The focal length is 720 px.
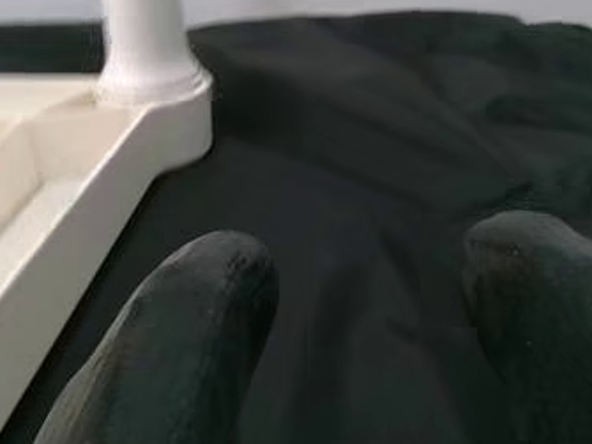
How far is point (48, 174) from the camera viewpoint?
328mm

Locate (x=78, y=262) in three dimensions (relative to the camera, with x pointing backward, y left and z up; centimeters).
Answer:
(-24.0, 7.2, -1.3)

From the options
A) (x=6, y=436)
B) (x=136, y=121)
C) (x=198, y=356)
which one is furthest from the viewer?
(x=136, y=121)

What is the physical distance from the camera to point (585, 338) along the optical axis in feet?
0.227

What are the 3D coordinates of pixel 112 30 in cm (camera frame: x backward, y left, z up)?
(-33.2, 8.6, 8.9)

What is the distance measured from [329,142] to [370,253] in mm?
112

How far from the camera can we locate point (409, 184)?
0.320m

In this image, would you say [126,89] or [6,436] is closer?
[6,436]

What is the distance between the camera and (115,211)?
274 mm

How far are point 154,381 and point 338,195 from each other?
255 mm

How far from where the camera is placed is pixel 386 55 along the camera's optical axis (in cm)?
49.0

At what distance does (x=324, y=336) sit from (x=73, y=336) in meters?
0.081

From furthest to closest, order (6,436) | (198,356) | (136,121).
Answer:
(136,121) > (6,436) > (198,356)

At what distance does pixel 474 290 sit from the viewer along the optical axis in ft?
0.304

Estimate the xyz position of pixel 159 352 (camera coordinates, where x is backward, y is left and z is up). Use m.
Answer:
(-0.068, 0.013, -0.012)

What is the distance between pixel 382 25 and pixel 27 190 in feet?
0.951

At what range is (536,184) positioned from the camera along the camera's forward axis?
1.021 ft

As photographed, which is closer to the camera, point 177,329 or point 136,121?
point 177,329

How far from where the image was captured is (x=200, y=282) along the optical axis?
8.0cm

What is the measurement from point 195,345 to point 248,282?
17mm

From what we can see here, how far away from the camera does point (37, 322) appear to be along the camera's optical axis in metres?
0.214

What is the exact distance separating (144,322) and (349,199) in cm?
24.4
